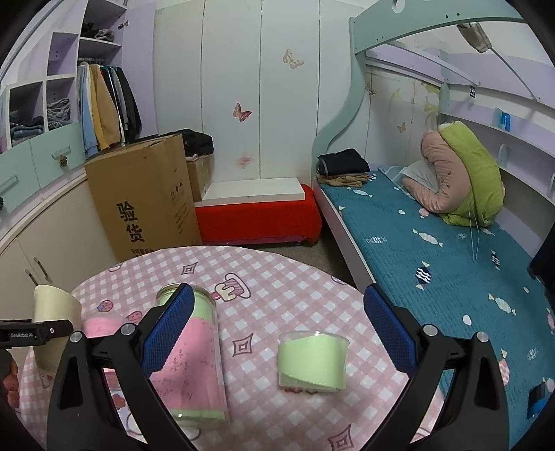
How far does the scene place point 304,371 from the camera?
0.436 ft

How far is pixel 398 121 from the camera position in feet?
4.287

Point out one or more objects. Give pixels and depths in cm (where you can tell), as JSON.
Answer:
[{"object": "small clear tub", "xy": [312, 361]}, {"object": "clear jar", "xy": [194, 354]}, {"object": "cardboard box", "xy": [142, 201], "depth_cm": 78.5}]

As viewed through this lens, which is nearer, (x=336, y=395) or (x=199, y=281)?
(x=336, y=395)

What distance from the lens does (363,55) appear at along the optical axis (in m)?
1.015

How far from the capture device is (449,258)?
26.49 inches

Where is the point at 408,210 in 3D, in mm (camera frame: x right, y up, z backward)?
(722, 88, -1024)

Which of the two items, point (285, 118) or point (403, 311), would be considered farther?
point (285, 118)

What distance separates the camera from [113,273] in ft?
0.923

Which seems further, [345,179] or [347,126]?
[347,126]

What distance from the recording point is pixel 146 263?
0.310 m

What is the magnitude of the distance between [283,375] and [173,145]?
3.281 feet

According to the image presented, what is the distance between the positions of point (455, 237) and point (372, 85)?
1.136 m

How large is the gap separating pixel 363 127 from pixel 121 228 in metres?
1.627

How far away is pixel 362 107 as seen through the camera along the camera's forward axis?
1262 millimetres

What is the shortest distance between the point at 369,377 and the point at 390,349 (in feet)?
0.436

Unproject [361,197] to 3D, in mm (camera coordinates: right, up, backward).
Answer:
(475, 162, -1140)

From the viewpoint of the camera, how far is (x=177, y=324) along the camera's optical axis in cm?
8.6
